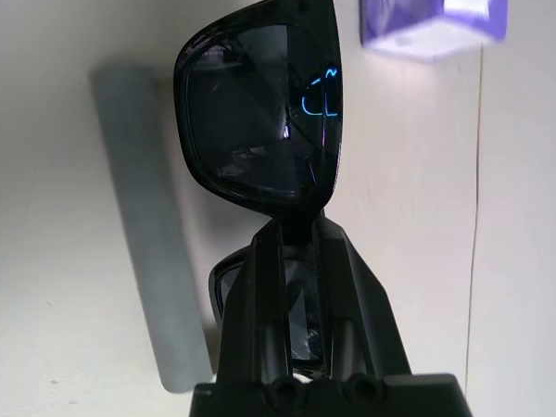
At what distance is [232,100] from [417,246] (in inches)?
8.97

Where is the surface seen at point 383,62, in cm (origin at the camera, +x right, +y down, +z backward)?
(7.5, -10.5, -26.2)

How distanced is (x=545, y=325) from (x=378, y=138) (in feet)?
1.153

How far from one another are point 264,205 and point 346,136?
141 mm

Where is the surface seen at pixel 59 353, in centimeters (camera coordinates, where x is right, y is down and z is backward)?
(-9.4, 6.2, -15.2)

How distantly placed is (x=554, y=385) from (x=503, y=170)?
11.65 inches

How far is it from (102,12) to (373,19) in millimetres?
168

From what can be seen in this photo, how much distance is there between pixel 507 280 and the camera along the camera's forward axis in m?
0.376

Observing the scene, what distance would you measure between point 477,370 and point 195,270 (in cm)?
31.3

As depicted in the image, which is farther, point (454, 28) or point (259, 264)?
point (454, 28)

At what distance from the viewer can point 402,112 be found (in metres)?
0.275

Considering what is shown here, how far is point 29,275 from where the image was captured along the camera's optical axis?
0.477 feet

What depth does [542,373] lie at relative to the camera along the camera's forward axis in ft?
1.411

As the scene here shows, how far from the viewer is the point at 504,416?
384mm

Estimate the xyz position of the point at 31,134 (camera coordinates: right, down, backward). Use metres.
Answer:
(-0.100, -0.030, -0.145)

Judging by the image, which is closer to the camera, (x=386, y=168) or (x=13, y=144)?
(x=13, y=144)

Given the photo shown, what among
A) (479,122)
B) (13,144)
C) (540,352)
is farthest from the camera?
(540,352)

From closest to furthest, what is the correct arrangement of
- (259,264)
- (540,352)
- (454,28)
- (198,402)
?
(198,402) < (259,264) < (454,28) < (540,352)

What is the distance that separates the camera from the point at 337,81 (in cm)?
10.7

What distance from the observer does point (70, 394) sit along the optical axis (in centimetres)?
15.5

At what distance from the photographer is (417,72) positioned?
28.3 cm

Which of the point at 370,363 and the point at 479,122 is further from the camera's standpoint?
the point at 479,122

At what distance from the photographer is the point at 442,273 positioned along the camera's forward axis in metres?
0.312
